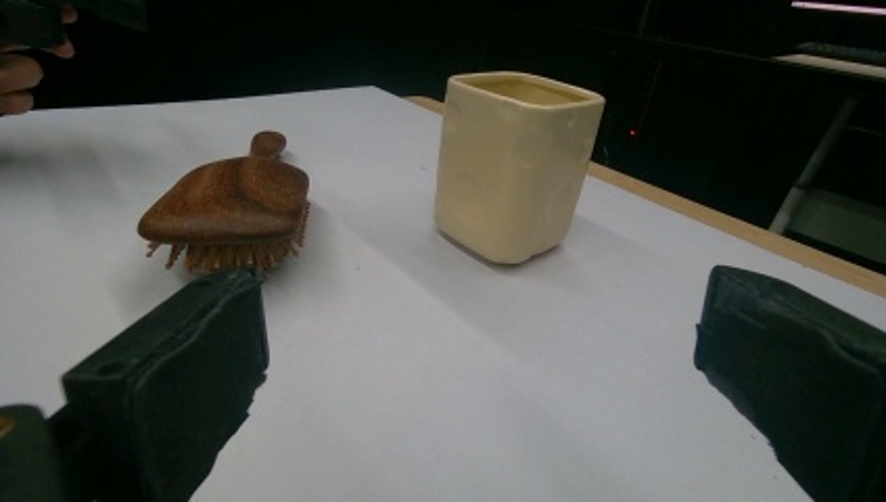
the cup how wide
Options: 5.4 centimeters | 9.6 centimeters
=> 9.6 centimeters
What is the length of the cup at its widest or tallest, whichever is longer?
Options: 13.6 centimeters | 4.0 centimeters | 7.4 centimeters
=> 13.6 centimeters
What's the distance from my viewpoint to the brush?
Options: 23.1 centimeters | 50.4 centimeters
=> 23.1 centimeters
